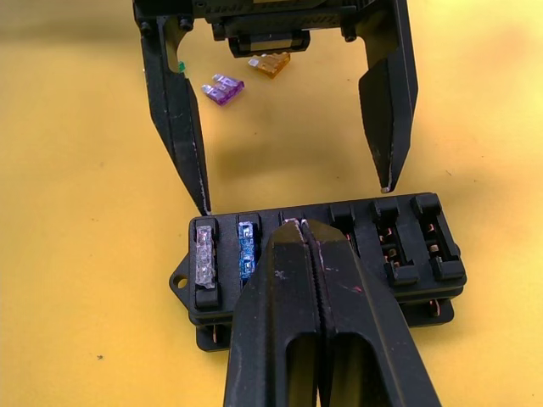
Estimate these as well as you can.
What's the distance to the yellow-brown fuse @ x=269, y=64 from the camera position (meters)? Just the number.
0.18
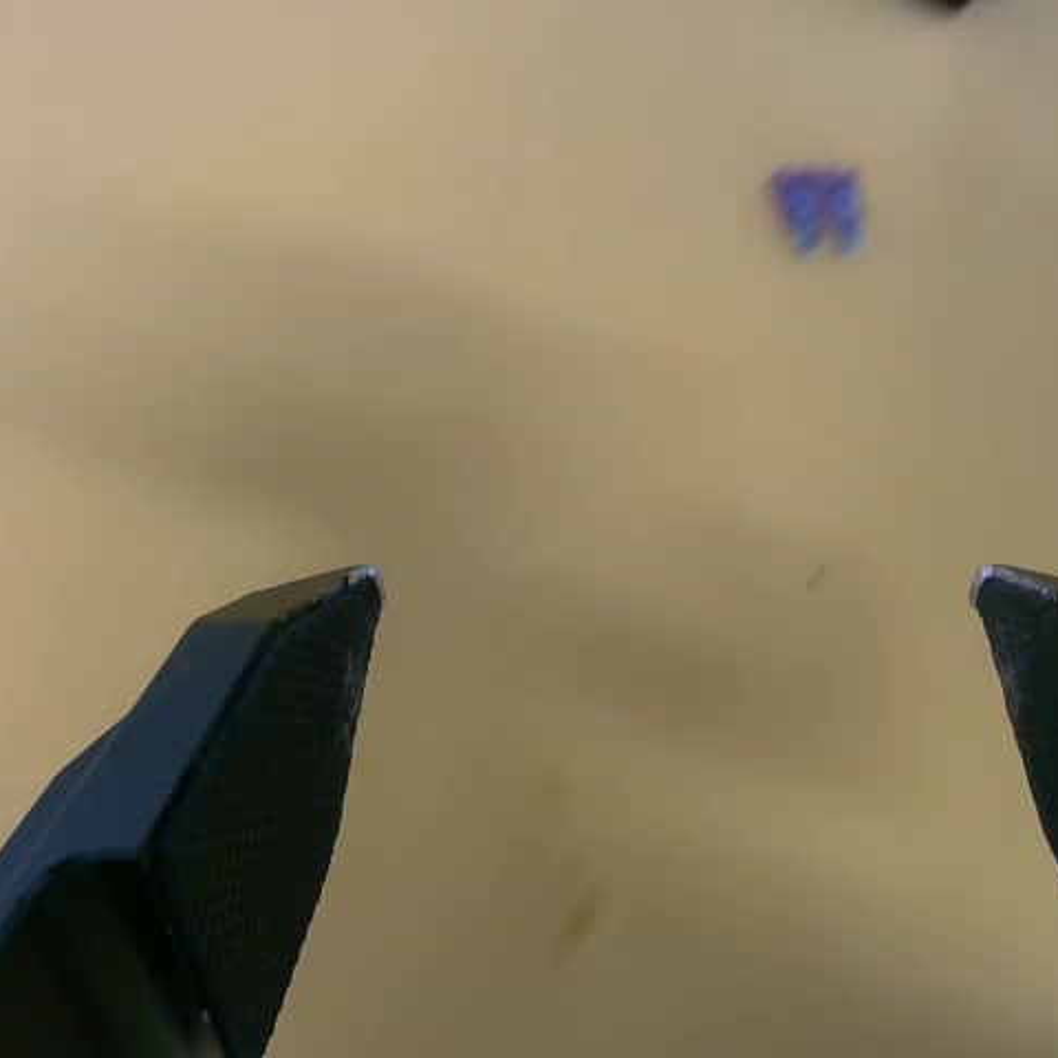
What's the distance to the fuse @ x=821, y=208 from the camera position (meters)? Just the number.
0.19
